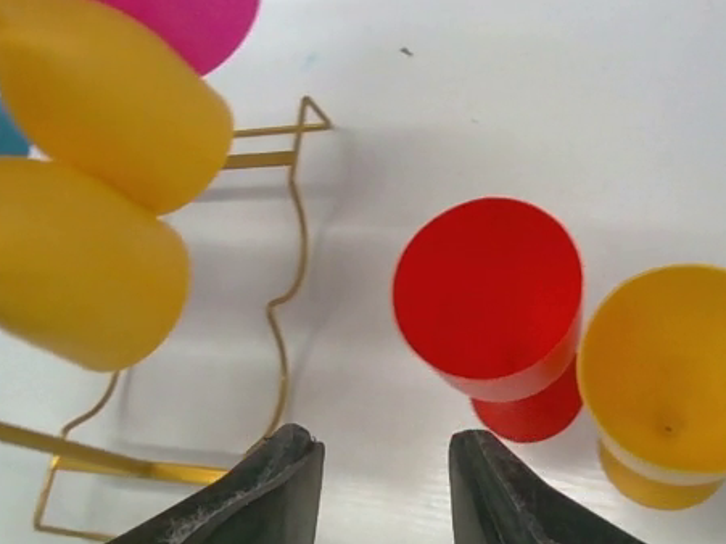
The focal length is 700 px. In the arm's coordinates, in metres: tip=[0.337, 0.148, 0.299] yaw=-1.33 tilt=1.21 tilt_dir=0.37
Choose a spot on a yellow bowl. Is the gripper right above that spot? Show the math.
Yellow bowl: at (693, 364)
Going straight down, the gripper lands at: (543, 530)
Offset right in the image ~ 0.084 m
Offset up in the image ~ 0.066 m
Image right, in the arm's axes = (cos(yaw), sin(yaw)) = (cos(-1.33), sin(-1.33)) = (0.238, -0.971)
Image up, in the arm's axes = (-sin(yaw), cos(yaw)) = (0.971, 0.238)
Move = offset right * image right + offset up * image up = 0.084 * (0.238, -0.971) + 0.066 * (0.971, 0.238) = (0.084, -0.066) m
Target = tip + move = (0.337, 0.148) + (0.084, -0.066) = (0.421, 0.082) m
Distance to move = sqrt(0.084**2 + (-0.066)**2) = 0.107 m
Lined up (within 0.02 m)? 0.107 >= 0.02, so no
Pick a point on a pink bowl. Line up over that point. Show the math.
Pink bowl: at (193, 4)
Going straight down, the gripper lands at: (543, 530)
Offset right in the image ~ -0.134 m
Offset up in the image ~ 0.243 m
Image right, in the arm's axes = (cos(yaw), sin(yaw)) = (cos(-1.33), sin(-1.33)) = (0.238, -0.971)
Image up, in the arm's axes = (-sin(yaw), cos(yaw)) = (0.971, 0.238)
Move = offset right * image right + offset up * image up = -0.134 * (0.238, -0.971) + 0.243 * (0.971, 0.238) = (0.204, 0.188) m
Target = tip + move = (0.337, 0.148) + (0.204, 0.188) = (0.541, 0.336) m
Distance to move = sqrt(0.204**2 + 0.188**2) = 0.277 m
Lined up before the move (within 0.02 m)? 0.277 >= 0.02, so no
